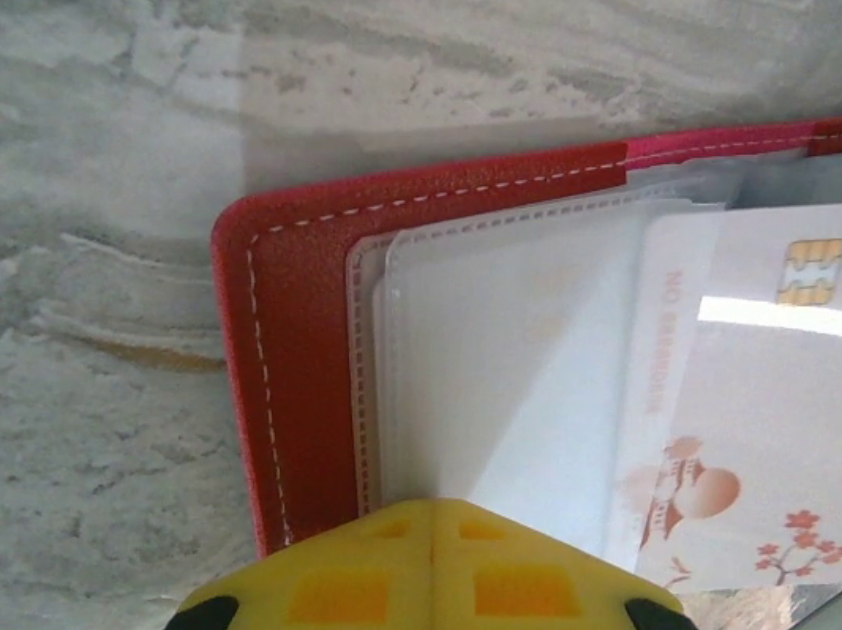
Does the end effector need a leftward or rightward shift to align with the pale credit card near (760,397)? right
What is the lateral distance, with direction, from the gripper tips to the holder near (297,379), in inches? 0.7 left
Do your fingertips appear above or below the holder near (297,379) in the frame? below
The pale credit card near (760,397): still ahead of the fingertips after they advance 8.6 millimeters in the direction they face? yes
